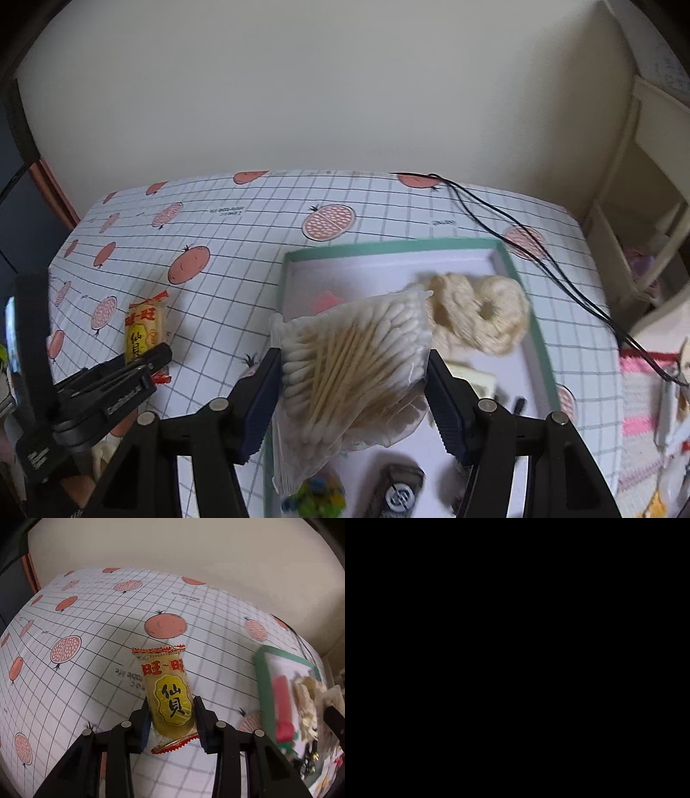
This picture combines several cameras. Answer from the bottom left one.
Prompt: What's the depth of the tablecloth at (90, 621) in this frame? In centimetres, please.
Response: Somewhere near 20.6 centimetres.

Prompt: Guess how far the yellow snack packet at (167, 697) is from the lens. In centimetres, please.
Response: The depth is 9.6 centimetres.

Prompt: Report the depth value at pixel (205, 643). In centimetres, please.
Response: Estimated at 20.2 centimetres.

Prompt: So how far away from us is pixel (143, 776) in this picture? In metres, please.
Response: The depth is 0.105 metres.

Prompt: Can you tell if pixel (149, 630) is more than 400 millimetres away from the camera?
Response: no

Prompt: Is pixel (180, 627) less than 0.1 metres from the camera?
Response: no

